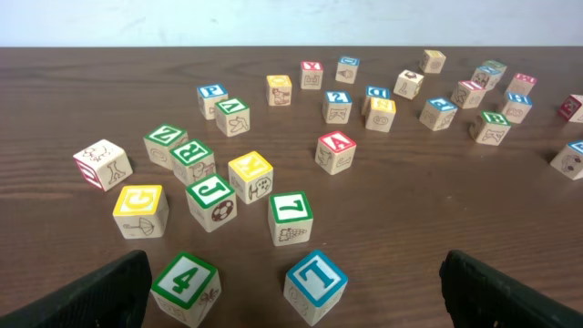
Q1. From the jaws, how far left or right is the block near (316, 281) (centimeters)? Answer in JSON. Count right as positive.
A1. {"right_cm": 1.5}

Q2. How far is it, along the gripper's heading, from the fingertips to the block near (316, 281) (centimeters)? Answer in JSON.
A2. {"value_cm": 6.6}

Q3. Based on the wrist camera, what up or down move of the end effector aligns it with the block near (316, 281) (centimeters)? Answer in JSON. Use signs: + is down.
A3. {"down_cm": 7.8}

